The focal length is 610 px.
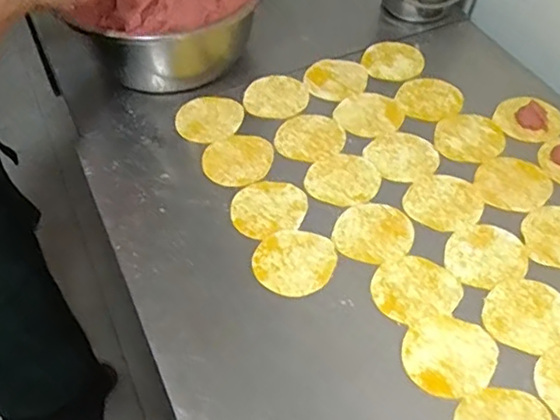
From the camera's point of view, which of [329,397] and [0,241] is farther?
[0,241]

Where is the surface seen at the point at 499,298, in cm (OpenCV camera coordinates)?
(21.9, 8.8, 61.3)

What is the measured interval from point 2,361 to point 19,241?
0.187 metres

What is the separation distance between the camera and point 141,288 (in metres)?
0.617

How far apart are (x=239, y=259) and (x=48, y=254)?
1.056 m

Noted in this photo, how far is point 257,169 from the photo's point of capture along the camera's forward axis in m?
0.725

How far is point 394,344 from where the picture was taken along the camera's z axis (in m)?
0.583

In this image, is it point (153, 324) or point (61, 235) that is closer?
point (153, 324)

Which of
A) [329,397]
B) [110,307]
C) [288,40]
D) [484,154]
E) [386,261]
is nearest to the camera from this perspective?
[329,397]

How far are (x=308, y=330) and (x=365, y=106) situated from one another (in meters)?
0.332

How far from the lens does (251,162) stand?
732 mm

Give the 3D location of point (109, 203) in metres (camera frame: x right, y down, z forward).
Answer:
(-0.197, -0.008, 0.702)

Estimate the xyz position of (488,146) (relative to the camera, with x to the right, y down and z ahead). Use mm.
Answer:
(254, -77, 751)

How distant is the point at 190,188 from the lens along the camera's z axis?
703 millimetres

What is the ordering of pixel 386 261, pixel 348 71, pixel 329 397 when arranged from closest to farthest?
pixel 329 397, pixel 386 261, pixel 348 71

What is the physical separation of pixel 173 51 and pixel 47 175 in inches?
36.16

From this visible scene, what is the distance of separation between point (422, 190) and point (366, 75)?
0.208m

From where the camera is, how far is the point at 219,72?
82.2cm

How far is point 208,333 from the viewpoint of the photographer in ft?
1.935

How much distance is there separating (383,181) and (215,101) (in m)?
0.243

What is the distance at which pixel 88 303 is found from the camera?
151.6 cm

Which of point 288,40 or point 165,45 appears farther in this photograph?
point 288,40

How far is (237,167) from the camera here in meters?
0.726
